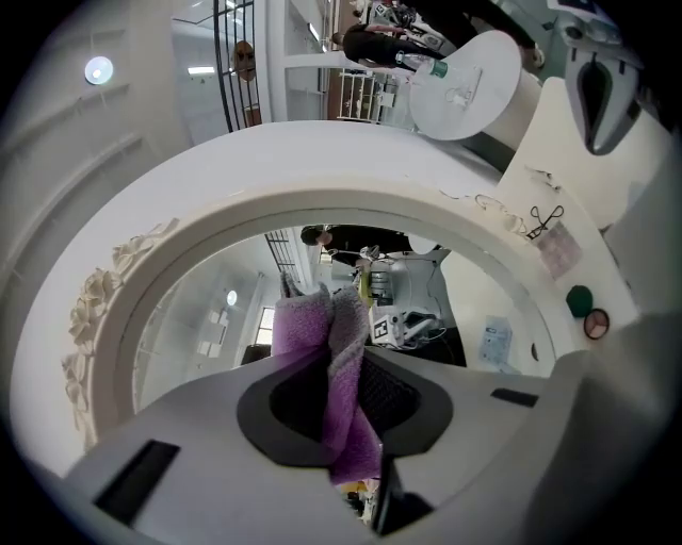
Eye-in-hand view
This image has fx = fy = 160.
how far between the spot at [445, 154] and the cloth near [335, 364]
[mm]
Looks like 1025 mm.

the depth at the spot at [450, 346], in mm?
Close to 507 mm.

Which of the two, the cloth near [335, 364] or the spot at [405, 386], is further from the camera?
I'd go with the cloth near [335, 364].

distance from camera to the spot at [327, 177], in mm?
Maybe 223 mm.

